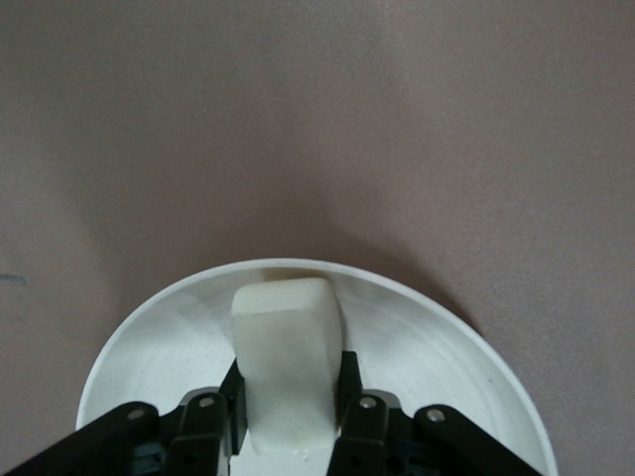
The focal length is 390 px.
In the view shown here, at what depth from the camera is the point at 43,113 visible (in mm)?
166

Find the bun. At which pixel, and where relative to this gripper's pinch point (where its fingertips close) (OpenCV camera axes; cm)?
[287,362], offset (-0.1, -2.1, -3.2)

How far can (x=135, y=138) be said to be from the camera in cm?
16.2

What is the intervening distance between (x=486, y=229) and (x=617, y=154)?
0.05 m

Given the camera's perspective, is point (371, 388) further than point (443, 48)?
Yes

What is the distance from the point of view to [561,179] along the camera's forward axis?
14.0cm

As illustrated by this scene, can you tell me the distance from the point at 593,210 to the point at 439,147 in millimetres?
61

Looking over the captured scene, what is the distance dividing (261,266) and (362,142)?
0.201 ft

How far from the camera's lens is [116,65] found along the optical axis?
15.8cm

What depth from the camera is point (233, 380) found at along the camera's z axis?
0.445 feet

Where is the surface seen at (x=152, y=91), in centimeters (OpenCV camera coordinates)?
(-6.9, -6.2, 15.7)

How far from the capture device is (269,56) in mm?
148

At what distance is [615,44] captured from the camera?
0.13m

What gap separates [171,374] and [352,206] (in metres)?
0.11

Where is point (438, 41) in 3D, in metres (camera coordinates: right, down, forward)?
(0.043, -0.073, 0.138)

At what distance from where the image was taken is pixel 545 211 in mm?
143
